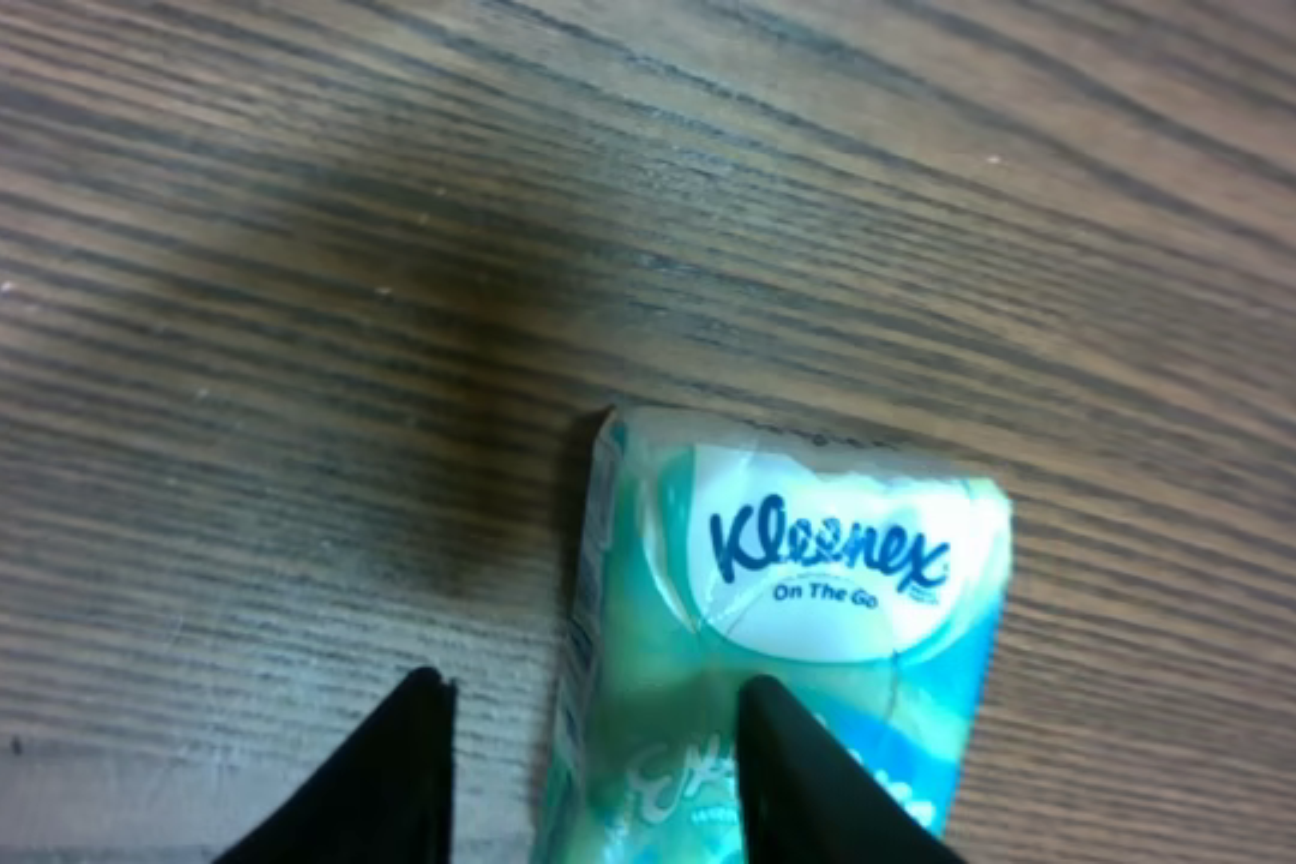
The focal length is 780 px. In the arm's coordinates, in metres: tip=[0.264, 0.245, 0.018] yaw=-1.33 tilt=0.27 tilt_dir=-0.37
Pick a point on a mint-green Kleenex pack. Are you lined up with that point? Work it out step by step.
Mint-green Kleenex pack: pixel (798, 560)
Where the gripper would land: (614, 714)
Error right in the picture ~ 0.021 m
Error up in the picture ~ 0.019 m
Picture right, in the arm's axes = (cos(yaw), sin(yaw)) = (cos(-1.33), sin(-1.33)) = (0.238, -0.971)
Picture up, in the arm's axes = (-sin(yaw), cos(yaw)) = (0.971, 0.238)
Move = error right * picture right + error up * picture up = 0.021 * (0.238, -0.971) + 0.019 * (0.971, 0.238) = (0.023, -0.016) m
New position = tip + move = (0.264, 0.245) + (0.023, -0.016) = (0.287, 0.229) m
Distance to move = sqrt(0.023**2 + (-0.016)**2) = 0.028 m
Lined up (within 0.02 m)? 0.028 >= 0.02, so no
